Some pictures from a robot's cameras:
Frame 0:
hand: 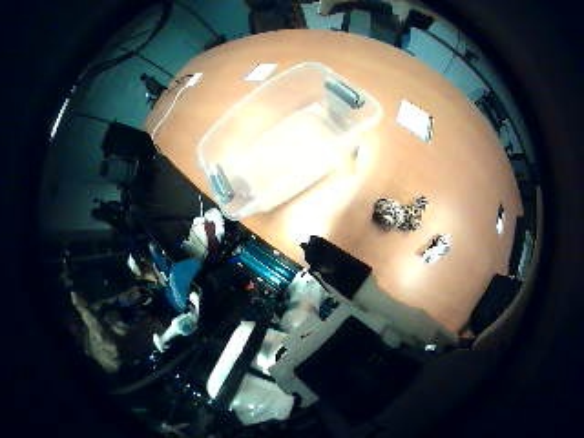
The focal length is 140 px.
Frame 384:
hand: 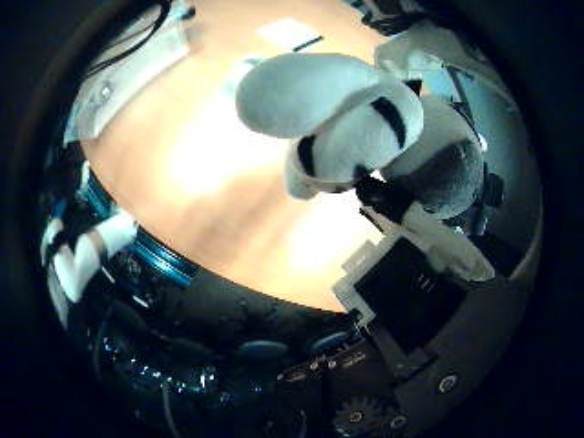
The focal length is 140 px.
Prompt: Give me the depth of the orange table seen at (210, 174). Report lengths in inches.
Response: Depth: 11in.

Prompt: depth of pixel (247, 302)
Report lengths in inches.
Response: The depth is 53in.

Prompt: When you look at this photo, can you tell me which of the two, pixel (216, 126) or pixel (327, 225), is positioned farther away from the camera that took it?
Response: Pixel (327, 225) sits farther back.

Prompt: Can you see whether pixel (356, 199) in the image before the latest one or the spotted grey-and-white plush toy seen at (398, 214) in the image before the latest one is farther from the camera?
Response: It would be pixel (356, 199) in the image before the latest one.

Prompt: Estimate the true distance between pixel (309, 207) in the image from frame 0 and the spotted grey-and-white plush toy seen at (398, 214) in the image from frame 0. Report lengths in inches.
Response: I get 11in.

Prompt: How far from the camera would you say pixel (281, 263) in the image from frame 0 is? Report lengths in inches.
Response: About 20in.

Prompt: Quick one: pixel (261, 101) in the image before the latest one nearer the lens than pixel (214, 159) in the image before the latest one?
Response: yes

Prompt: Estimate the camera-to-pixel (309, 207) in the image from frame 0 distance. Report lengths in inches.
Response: Approximately 18in.

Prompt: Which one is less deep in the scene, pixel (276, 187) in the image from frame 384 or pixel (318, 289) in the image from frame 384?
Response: Should be pixel (276, 187) in the image from frame 384.

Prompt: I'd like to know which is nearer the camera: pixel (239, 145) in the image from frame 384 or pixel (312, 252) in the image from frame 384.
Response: The closer one is pixel (239, 145) in the image from frame 384.

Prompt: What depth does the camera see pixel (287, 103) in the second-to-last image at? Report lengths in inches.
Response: Pixel (287, 103) in the second-to-last image sits about 15in away.

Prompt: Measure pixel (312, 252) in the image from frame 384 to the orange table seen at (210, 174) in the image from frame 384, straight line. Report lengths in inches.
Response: Best guess: 14in.

